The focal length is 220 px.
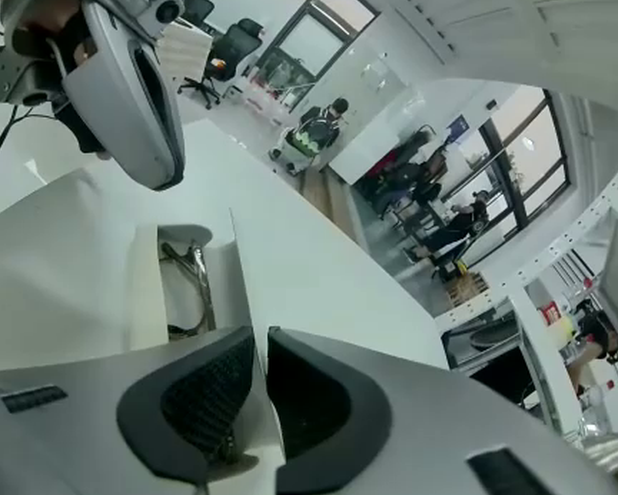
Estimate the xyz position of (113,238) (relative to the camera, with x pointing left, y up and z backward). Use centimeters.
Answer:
(13.8, 0.3, -11.5)

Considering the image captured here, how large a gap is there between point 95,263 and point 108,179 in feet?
0.269

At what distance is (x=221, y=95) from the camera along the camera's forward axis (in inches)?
88.53

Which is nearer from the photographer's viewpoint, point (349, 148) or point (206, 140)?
point (206, 140)

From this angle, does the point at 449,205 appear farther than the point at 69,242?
Yes

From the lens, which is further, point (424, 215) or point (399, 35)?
point (424, 215)

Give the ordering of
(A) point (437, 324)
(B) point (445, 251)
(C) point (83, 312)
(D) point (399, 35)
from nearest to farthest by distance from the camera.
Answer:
(C) point (83, 312) < (A) point (437, 324) < (D) point (399, 35) < (B) point (445, 251)

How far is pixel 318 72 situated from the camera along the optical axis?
2.741 meters

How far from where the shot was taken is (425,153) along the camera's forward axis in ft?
9.376

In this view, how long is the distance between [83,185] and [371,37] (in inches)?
145.58

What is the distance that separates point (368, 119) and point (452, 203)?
2451mm

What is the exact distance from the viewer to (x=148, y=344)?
0.320ft

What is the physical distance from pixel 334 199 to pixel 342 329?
2.295 metres

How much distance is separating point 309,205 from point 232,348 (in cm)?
33.9

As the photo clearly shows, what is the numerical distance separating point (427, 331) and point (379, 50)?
11.525 feet

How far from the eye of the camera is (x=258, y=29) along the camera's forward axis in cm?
168.8

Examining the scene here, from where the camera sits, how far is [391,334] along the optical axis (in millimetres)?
368

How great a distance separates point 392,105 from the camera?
256.4 centimetres

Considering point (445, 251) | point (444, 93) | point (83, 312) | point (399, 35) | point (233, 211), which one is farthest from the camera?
point (445, 251)

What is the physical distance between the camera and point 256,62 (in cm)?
257.8

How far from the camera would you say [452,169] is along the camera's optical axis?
3.460 metres

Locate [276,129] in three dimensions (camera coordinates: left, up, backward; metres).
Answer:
(0.439, 1.781, -2.923)

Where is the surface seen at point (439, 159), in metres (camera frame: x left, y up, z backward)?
(-1.991, 1.228, -2.900)
